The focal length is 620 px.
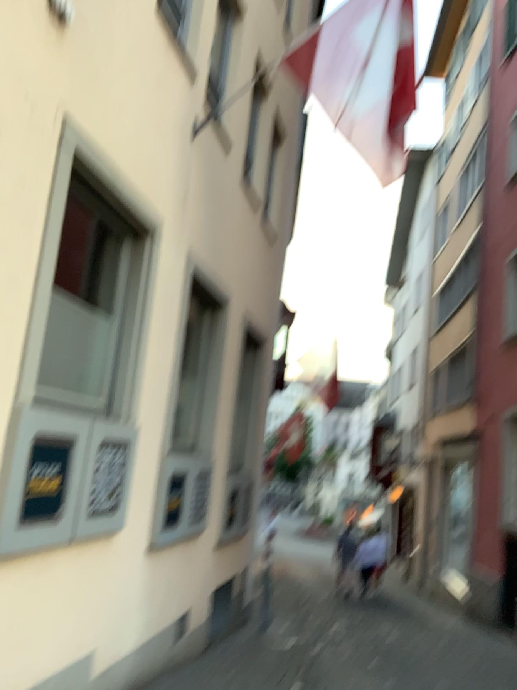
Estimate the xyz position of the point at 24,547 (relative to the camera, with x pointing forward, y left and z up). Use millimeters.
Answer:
(3044, 1152, -996)

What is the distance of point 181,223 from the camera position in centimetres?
488

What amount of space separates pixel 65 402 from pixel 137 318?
1.11m

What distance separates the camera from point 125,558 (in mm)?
4361

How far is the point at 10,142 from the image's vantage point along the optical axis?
2.76m

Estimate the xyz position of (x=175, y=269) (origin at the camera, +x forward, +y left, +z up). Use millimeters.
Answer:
(4767, 643, 581)

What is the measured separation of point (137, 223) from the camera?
4297 mm

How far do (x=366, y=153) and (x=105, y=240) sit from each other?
2.10 m

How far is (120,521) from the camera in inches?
166

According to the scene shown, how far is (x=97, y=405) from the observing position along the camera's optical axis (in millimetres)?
3767

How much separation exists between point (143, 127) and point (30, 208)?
4.90 ft

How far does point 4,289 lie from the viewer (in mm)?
2803

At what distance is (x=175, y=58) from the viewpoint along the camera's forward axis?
4.69 metres

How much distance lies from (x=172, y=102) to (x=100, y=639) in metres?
3.83

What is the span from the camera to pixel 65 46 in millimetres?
3158

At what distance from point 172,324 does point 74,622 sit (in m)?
2.16

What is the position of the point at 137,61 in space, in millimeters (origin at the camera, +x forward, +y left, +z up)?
(4020, 787, 1843)

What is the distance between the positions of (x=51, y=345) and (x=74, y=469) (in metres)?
0.70
